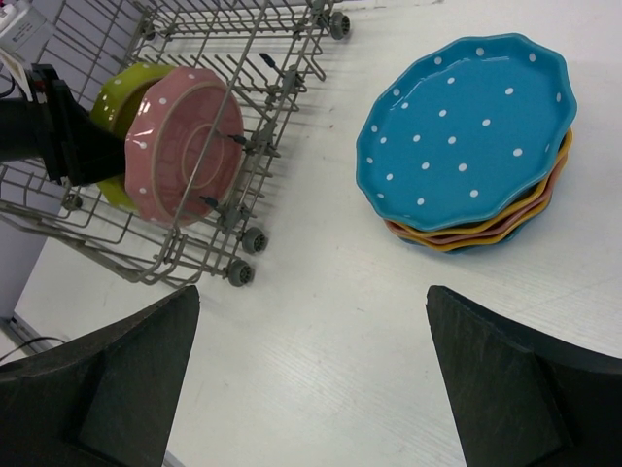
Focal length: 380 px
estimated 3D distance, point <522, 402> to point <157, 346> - 9.5 cm
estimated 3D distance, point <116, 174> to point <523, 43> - 41.3 cm
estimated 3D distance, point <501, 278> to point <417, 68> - 22.9 cm
